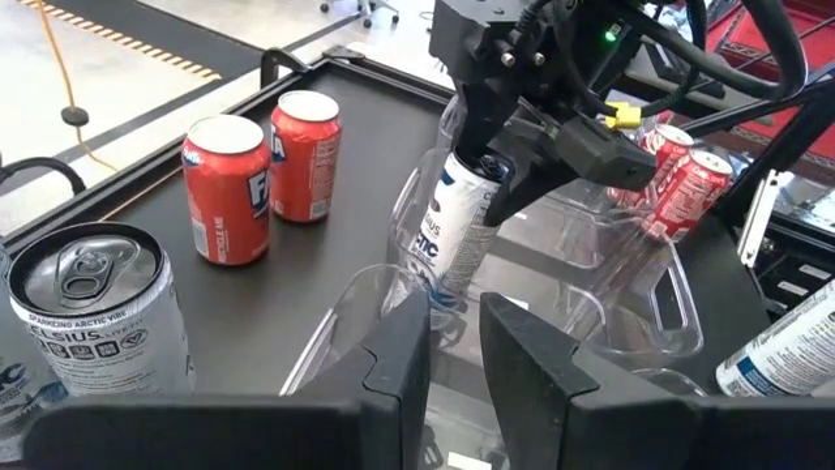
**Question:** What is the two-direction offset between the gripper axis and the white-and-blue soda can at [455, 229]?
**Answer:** 0.014 m right, 0.041 m down

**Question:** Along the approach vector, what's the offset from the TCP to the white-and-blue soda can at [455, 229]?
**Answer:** Around 0.191 m

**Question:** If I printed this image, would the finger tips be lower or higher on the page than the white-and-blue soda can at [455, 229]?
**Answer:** Lower

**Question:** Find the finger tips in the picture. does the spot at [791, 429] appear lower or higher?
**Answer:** Lower

